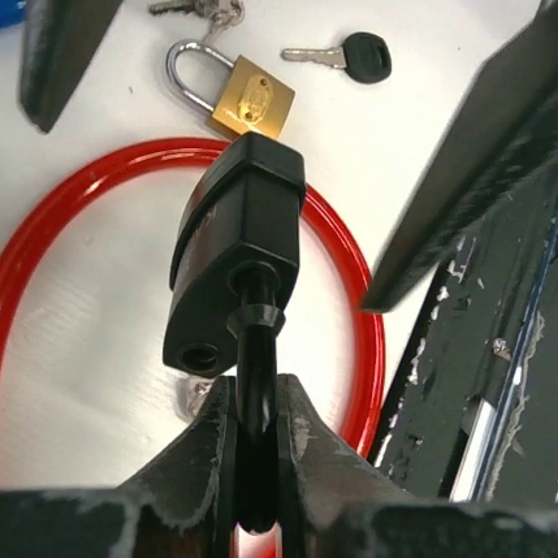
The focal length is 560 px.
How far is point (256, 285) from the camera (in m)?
0.130
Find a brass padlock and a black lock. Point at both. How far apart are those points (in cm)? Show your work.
Brass padlock: at (249, 109), depth: about 24.9 cm
Black lock: at (241, 217), depth: about 13.3 cm
Offset across the image: about 6.8 cm
Depth offset = 24.9 - 13.3 = 11.6 cm
Total distance = sqrt(offset across the image^2 + depth offset^2) = sqrt(6.8^2 + 11.6^2) = 13.4 cm
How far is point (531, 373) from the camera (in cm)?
31.0
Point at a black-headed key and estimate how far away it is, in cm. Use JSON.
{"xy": [360, 55], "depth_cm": 29.1}
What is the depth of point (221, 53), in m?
0.256
